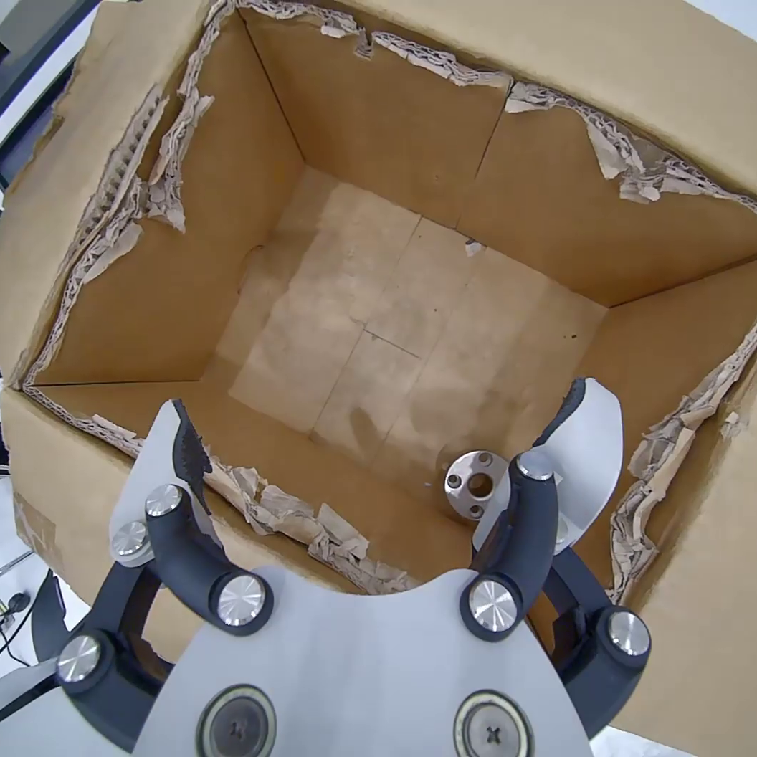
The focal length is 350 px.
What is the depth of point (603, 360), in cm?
24.8
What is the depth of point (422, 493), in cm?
29.4
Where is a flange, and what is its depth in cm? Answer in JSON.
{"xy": [461, 494], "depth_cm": 27.1}
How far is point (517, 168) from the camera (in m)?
0.178
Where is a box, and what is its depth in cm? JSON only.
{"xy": [387, 144], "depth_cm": 22.1}
